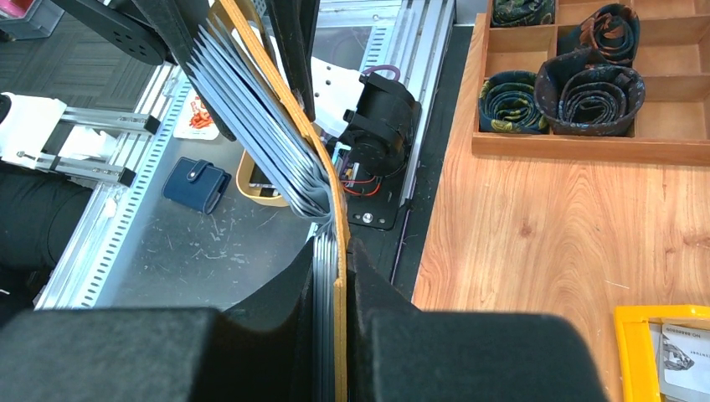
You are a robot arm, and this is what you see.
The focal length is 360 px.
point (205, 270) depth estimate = 53.9 cm
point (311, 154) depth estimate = 11.8 cm
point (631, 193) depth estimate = 41.3 cm
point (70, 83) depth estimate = 233.0 cm
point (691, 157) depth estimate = 39.1 cm
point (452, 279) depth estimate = 43.7 cm
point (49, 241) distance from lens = 70.1 cm
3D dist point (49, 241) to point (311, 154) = 82.9 cm
